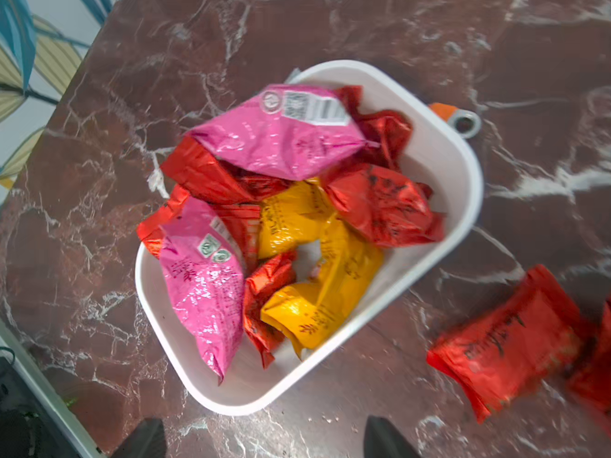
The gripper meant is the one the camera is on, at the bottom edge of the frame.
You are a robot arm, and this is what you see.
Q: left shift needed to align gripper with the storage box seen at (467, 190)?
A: No
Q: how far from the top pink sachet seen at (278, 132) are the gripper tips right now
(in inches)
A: 6.7
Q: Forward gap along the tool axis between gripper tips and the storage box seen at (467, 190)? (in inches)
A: 5.0
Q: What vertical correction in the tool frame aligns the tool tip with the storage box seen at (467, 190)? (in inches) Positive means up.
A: 1.4
